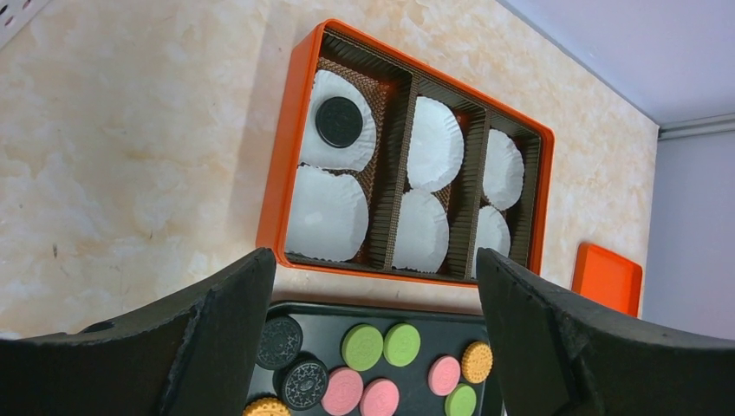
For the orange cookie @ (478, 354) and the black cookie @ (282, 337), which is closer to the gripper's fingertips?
the black cookie
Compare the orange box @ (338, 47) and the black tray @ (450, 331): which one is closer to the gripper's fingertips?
the orange box
